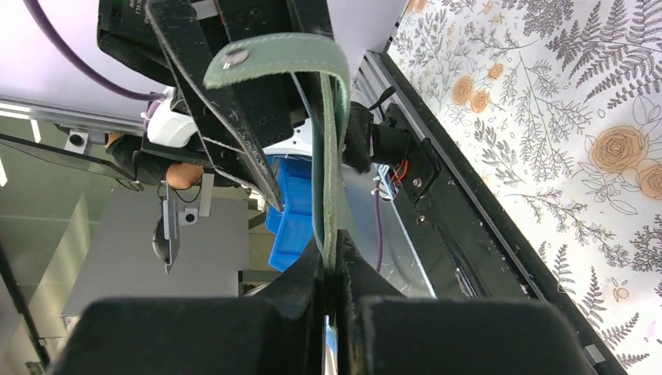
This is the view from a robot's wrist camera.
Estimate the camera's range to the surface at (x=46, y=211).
Approx. 285.0 centimeters.
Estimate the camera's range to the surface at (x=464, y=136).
Approx. 44.5 centimeters.
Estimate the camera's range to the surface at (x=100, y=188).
Approx. 281.3 centimeters.
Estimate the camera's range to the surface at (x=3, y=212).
Approx. 276.2 centimeters.
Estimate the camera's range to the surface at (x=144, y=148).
Approx. 50.4 centimeters.
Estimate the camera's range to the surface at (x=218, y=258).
Approx. 232.7 centimeters.
